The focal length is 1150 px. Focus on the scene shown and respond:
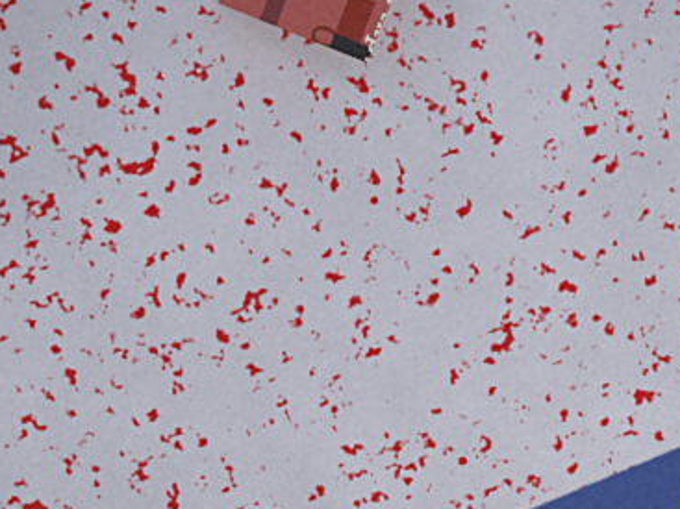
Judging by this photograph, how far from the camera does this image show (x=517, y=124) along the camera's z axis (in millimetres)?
423

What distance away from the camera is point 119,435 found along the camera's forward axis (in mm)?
435

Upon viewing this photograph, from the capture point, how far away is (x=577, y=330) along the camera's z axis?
0.443 metres

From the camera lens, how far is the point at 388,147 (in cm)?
42.0

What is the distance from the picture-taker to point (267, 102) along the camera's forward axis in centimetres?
41.2

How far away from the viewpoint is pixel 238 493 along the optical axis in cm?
44.4

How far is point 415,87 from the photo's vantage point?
1.366 ft

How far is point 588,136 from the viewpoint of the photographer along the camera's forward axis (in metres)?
0.426
